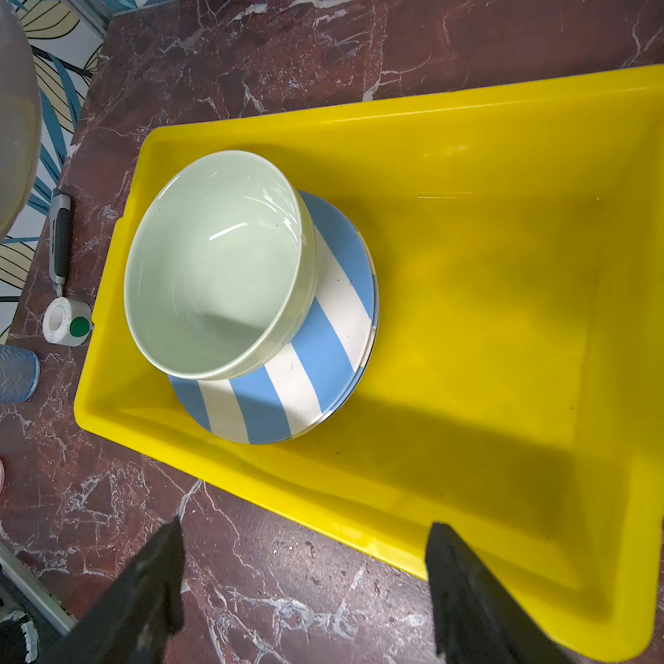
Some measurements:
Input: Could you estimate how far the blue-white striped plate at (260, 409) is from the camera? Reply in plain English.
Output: Looks like 29.7 centimetres.
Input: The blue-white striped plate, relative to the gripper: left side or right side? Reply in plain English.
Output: Looks like left.
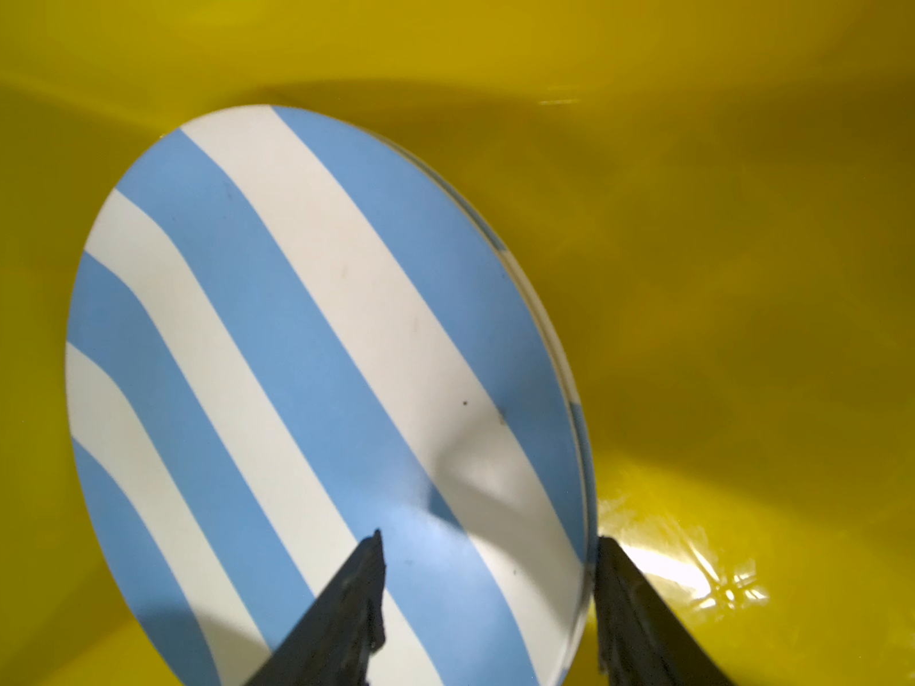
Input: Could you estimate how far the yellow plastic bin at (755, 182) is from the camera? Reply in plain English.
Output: Looks like 10.0 centimetres.
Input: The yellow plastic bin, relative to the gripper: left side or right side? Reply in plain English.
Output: Looks like right.
